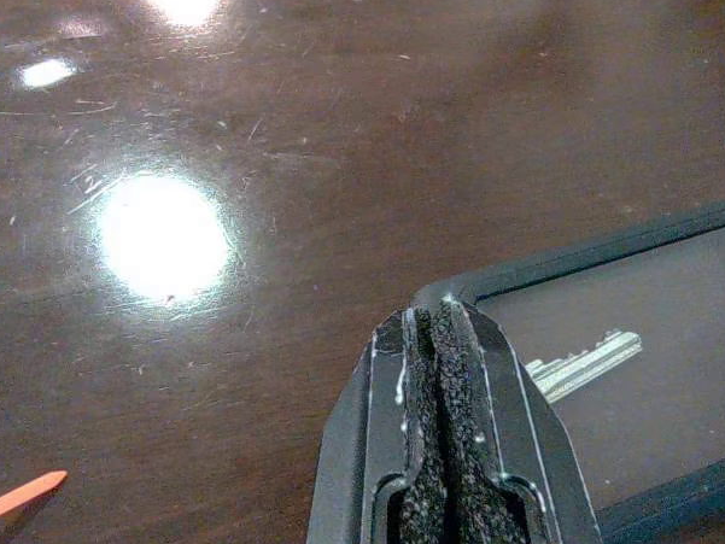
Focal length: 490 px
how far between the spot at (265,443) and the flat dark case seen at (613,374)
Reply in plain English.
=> The straight-line distance between the spot at (265,443) and the flat dark case seen at (613,374) is 3.3 inches.
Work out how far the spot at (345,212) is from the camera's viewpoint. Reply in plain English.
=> The estimated depth of the spot at (345,212) from the camera is 4.9 inches.
